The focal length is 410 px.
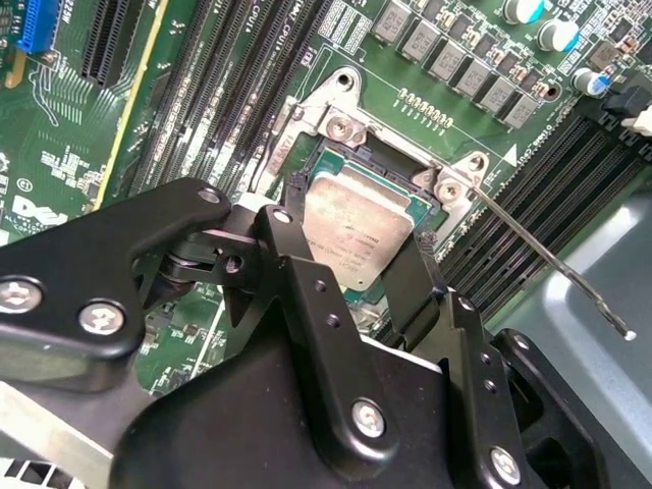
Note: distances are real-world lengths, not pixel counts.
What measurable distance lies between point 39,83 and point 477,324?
0.15 meters

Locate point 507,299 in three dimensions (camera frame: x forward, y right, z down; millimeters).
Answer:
(178, 81, 25)

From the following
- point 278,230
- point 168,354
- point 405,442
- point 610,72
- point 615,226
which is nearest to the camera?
point 405,442

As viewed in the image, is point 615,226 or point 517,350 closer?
point 517,350

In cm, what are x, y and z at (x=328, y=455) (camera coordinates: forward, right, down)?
(6.1, 0.1, 3.3)

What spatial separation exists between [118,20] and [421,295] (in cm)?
11.9

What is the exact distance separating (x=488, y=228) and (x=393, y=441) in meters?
0.12

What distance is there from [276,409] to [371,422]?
0.051 feet

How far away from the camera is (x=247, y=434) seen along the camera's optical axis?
0.06 metres

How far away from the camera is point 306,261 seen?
0.09m

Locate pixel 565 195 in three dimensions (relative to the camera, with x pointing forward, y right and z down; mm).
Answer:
(151, 91, -17)

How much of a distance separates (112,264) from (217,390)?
0.03 m

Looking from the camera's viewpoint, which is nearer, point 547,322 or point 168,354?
point 547,322

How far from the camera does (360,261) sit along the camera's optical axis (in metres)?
0.15

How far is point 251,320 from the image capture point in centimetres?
10.3

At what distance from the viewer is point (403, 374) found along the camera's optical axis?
8.7 cm

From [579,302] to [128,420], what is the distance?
0.17 meters

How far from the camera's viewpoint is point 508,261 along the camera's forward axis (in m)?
0.17

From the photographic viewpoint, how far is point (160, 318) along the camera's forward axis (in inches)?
7.04

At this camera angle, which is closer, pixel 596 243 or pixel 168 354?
pixel 596 243

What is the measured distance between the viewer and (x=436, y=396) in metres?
0.09

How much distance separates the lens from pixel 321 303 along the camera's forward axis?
3.26 inches

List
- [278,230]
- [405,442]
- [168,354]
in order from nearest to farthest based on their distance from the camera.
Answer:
[405,442] < [278,230] < [168,354]
